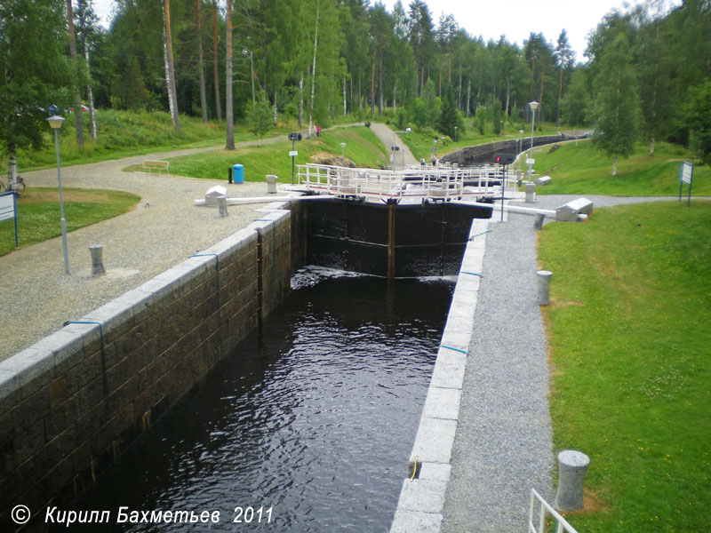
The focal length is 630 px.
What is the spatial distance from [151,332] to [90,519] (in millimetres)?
3730

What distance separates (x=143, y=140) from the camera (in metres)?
39.9

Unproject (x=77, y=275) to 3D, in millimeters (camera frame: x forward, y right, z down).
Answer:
(14023, -6223, 209)

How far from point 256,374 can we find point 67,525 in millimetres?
6119

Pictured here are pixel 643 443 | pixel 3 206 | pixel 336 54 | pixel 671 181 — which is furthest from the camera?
pixel 336 54

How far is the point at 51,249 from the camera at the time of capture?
16344 mm

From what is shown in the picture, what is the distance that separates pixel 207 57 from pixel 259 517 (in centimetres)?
5204

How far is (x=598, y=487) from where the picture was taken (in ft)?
24.2

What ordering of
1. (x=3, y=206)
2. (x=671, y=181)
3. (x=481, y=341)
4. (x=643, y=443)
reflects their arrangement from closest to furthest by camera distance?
1. (x=643, y=443)
2. (x=481, y=341)
3. (x=3, y=206)
4. (x=671, y=181)

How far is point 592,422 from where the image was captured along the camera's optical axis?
874cm

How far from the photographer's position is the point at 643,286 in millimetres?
14727

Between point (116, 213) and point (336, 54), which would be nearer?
point (116, 213)

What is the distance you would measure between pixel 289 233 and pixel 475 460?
581 inches

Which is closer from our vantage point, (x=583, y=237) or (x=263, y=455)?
(x=263, y=455)

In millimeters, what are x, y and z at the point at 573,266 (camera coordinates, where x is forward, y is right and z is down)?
(16203, 5649, -12)

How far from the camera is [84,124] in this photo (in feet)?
125

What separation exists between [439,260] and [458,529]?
56.5 feet

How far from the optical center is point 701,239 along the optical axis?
1720 centimetres

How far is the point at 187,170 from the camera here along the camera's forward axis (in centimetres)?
3031

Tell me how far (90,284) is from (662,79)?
125 ft

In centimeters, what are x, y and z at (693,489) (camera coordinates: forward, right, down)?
(738, 398, 263)

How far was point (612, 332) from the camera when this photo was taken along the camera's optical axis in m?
12.1

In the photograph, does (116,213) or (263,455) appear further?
(116,213)
